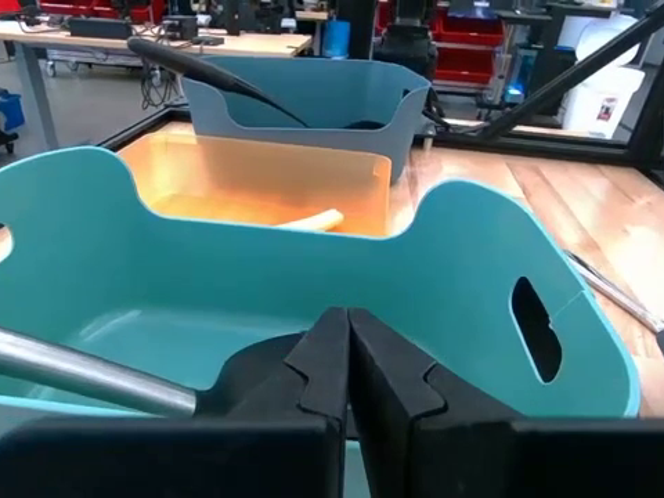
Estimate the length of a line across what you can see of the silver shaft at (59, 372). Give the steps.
Actual size ≈ 1.6 cm
Endpoints: (56, 388), (66, 347)
Size in the image = √((66 - 56)² + (388 - 347)²) = 42 px
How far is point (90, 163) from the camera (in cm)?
26.9
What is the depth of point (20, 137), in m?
3.076
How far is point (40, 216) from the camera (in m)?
0.254
